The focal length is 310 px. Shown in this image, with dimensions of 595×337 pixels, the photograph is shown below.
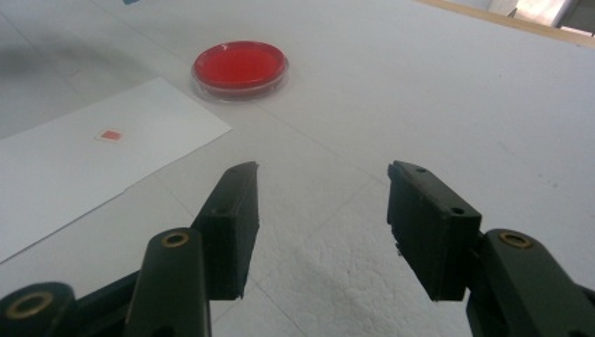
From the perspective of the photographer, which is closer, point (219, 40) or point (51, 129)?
point (51, 129)

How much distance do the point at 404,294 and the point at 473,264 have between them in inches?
2.95

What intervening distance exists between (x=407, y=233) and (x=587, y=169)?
18.0 centimetres

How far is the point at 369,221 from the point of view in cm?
16.3

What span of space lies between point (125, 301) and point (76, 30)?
1.272ft

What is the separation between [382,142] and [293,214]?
8.3 centimetres

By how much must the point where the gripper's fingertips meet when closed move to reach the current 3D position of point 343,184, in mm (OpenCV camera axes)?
(18, 3, 68)

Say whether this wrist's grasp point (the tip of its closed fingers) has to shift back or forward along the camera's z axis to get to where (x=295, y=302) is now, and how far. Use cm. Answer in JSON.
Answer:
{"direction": "forward", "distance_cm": 2.1}

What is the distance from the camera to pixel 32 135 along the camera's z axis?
0.21m

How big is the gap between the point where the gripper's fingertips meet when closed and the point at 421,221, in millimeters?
41

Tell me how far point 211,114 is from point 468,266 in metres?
0.20

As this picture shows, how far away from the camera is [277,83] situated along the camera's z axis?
24.9 cm

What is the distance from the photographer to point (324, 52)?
298mm

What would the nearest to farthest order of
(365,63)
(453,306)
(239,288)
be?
(239,288)
(453,306)
(365,63)

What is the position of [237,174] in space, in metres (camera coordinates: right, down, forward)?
(-0.018, 0.002, 0.093)

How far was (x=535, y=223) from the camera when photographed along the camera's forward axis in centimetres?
16.1

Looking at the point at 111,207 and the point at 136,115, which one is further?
the point at 136,115

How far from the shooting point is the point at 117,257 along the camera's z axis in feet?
0.49

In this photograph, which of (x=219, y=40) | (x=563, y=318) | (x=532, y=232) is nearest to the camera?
(x=563, y=318)

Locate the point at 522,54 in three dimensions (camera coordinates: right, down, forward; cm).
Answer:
(22.0, -11.1, 29.5)

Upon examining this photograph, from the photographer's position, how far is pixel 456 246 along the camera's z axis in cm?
7.0

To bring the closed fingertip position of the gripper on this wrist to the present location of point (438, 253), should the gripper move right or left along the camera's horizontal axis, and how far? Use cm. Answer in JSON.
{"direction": "right", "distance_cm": 2.5}

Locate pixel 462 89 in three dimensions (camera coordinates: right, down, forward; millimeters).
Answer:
(138, -66, 253)

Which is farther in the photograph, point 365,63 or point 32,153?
point 365,63

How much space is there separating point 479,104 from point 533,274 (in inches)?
8.54

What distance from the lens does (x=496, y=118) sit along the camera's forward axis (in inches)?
8.85

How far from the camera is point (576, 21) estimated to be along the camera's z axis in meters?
1.24
